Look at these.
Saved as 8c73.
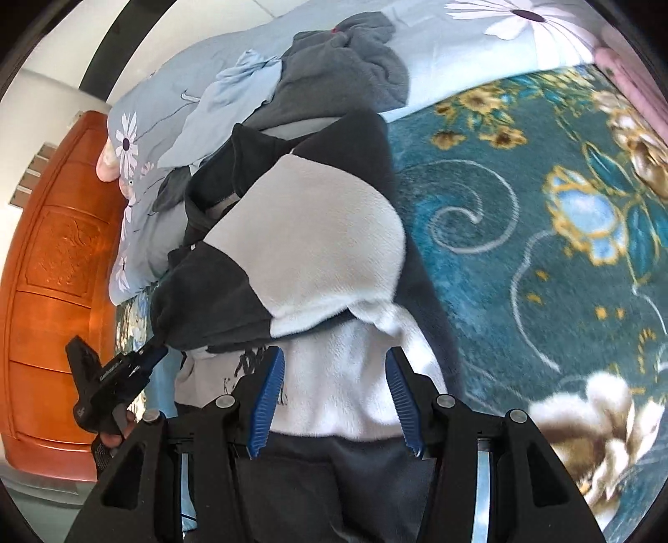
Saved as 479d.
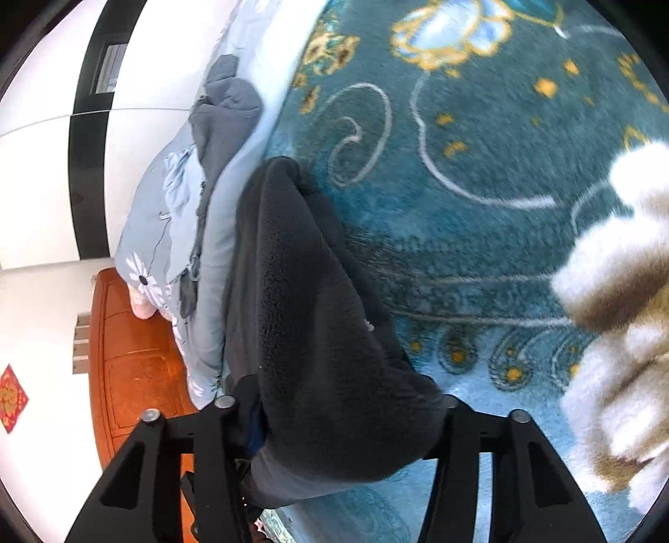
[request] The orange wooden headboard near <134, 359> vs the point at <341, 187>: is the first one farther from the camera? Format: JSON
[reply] {"result": true}
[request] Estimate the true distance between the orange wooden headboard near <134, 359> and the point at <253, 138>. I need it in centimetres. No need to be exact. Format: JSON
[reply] {"result_cm": 115}
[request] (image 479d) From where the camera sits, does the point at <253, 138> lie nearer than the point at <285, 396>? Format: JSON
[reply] {"result": false}
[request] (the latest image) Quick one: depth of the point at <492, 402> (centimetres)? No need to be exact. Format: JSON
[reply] {"result_cm": 9}
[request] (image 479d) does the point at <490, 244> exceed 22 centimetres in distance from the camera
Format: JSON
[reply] {"result": false}
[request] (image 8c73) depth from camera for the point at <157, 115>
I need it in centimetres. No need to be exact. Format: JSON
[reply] {"result_cm": 51}
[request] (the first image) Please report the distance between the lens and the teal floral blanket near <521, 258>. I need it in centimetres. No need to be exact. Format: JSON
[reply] {"result_cm": 14}
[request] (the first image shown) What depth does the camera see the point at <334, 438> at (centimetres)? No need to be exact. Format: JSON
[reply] {"result_cm": 17}
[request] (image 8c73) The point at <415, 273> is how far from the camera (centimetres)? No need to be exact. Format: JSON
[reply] {"result_cm": 16}
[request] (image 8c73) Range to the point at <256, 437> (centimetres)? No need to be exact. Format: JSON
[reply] {"result_cm": 7}
